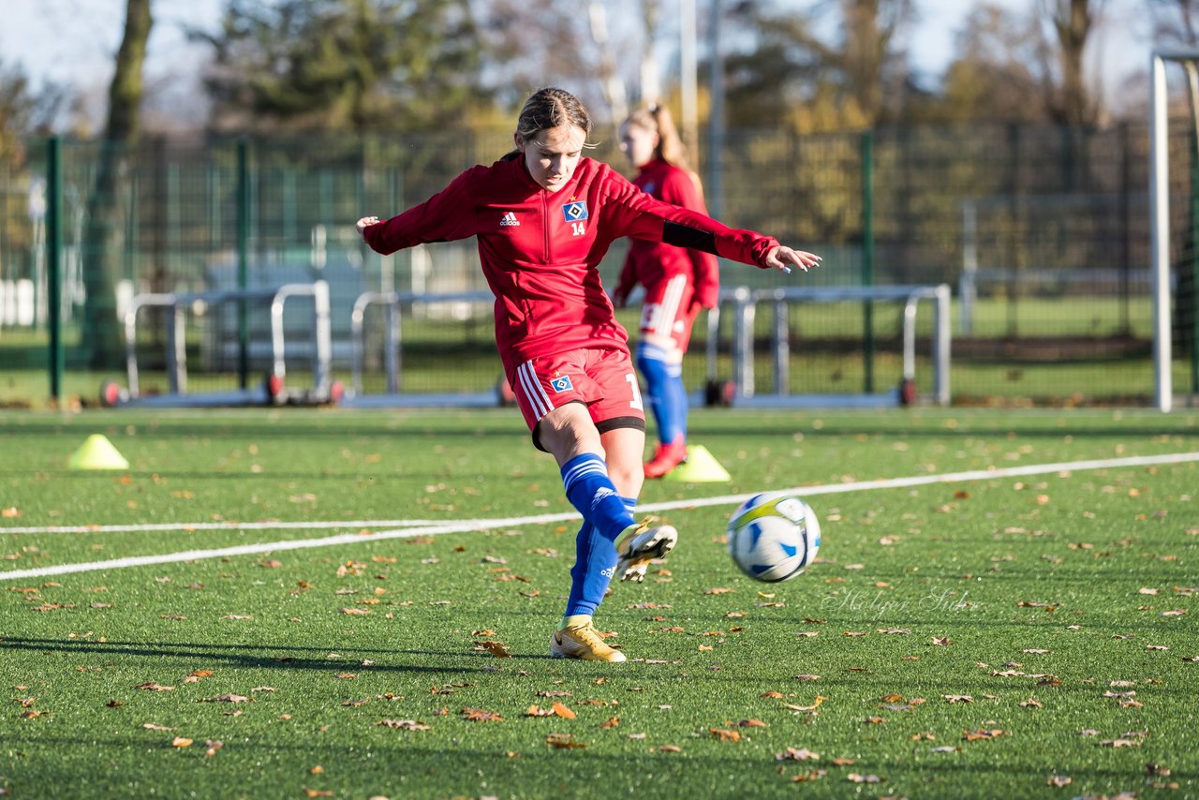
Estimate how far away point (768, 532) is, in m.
9.664
